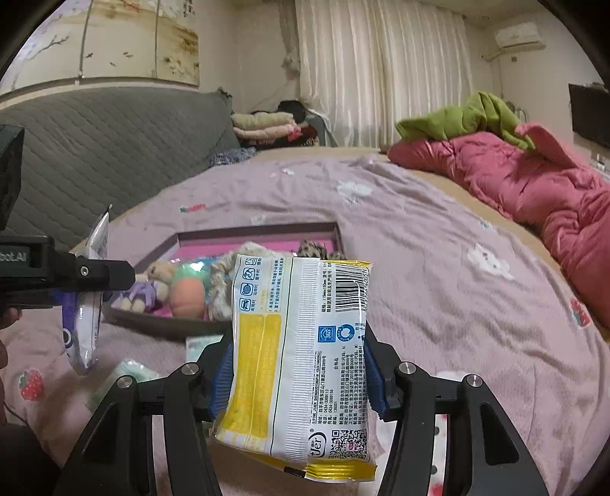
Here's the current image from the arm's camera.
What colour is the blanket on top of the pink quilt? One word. Green.
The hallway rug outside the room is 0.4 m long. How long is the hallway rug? 0.4 m.
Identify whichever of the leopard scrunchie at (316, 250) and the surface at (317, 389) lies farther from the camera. leopard scrunchie at (316, 250)
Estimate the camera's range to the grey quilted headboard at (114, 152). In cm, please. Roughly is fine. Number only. 61
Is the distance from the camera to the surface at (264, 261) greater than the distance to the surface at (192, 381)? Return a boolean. True
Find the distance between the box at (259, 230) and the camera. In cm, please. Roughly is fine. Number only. 39
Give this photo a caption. A gripper holds a packet above a bed in a bedroom.
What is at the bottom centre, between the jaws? It is a white and yellow plastic packet with printed text and a barcode.
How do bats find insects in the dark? Many bats use echolocation, making calls and listening for the echoes.
